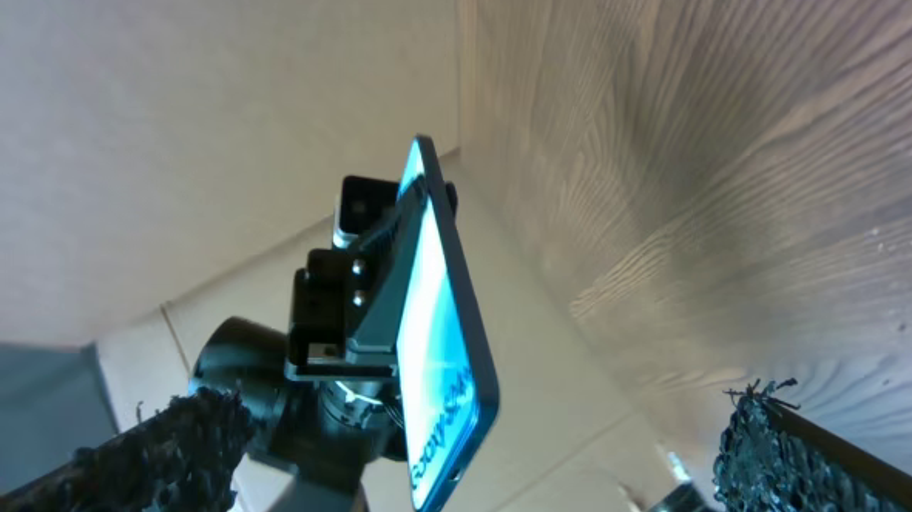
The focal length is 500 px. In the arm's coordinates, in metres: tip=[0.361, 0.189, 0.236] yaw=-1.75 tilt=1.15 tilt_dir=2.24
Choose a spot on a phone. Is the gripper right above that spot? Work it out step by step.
Phone: pixel (448, 375)
Going straight down, the gripper lands: right of the image
Gap right in the image ≈ -0.020 m
Gap up in the image ≈ -0.066 m
Image right, in the arm's axes = (cos(yaw), sin(yaw)) = (cos(-1.75), sin(-1.75)) = (-0.178, -0.984)
Image up, in the arm's axes = (-sin(yaw), cos(yaw)) = (0.984, -0.178)
Move = gap right × image right + gap up × image up = -0.020 × (-0.178, -0.984) + (-0.066) × (0.984, -0.178) = (-0.061, 0.031) m
Goal = tip + move = (0.361, 0.189) + (-0.061, 0.031) = (0.300, 0.220) m
Length of the move = √((-0.061)² + 0.031²) = 0.068 m
Lined up (within 0.02 m)? 0.068 ≥ 0.02, so no
